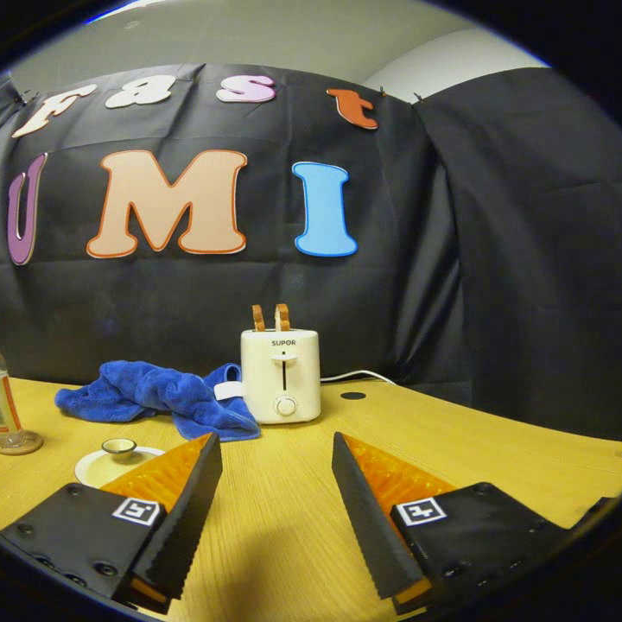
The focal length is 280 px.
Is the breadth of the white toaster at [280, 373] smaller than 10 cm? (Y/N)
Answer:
N
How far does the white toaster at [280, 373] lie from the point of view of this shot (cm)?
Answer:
Approximately 43.5 cm.
